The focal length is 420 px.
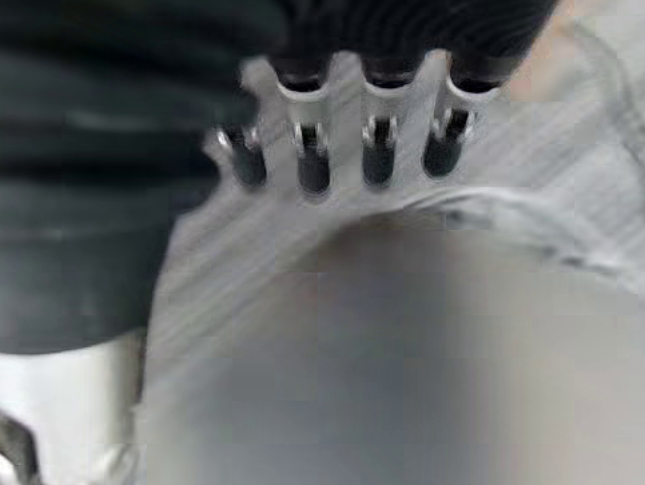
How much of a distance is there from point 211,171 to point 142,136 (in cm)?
1.5

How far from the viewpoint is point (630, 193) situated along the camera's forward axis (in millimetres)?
605

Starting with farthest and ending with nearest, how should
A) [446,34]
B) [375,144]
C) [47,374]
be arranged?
[375,144] > [446,34] > [47,374]

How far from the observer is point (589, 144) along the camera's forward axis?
0.621m

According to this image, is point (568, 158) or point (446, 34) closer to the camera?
point (446, 34)

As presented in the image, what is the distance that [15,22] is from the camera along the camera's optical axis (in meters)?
0.041

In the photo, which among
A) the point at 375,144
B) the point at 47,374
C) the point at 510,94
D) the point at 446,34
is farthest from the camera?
the point at 510,94

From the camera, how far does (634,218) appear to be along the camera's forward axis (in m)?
0.598

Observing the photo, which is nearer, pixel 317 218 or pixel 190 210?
pixel 190 210

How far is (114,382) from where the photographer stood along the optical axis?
6.8 cm

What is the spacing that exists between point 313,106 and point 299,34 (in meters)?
0.075

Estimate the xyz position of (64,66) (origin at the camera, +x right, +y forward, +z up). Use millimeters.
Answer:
(-27, 45, 19)

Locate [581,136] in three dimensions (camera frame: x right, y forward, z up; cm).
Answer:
(35.9, 62.3, 14.5)

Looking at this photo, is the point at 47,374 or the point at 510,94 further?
the point at 510,94

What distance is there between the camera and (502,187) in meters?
0.618

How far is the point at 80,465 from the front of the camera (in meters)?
0.072

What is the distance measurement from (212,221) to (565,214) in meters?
0.504

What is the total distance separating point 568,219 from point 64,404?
2.163 ft

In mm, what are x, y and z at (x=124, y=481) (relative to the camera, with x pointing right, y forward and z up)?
(-41, 82, -49)

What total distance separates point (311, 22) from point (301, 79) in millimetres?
44

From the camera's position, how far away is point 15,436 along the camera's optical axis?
65mm

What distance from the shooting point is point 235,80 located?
0.219 ft
